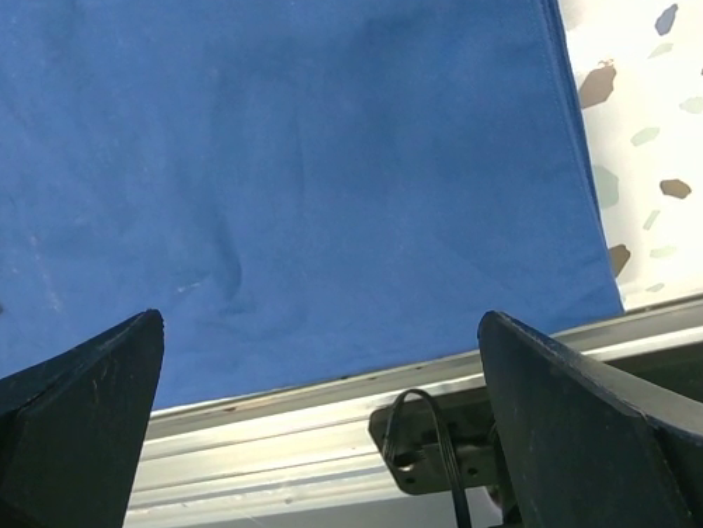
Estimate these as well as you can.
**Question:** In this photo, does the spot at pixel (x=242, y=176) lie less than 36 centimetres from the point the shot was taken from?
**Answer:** Yes.

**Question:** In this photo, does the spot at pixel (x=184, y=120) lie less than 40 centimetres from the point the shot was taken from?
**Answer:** Yes.

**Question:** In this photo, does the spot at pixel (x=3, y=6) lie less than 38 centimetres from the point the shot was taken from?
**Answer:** Yes.

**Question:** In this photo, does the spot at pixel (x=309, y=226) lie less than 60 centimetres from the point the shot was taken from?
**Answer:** Yes.

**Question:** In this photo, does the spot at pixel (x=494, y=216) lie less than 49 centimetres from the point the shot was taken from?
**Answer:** Yes.

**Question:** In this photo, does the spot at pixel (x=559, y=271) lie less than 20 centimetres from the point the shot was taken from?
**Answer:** No.

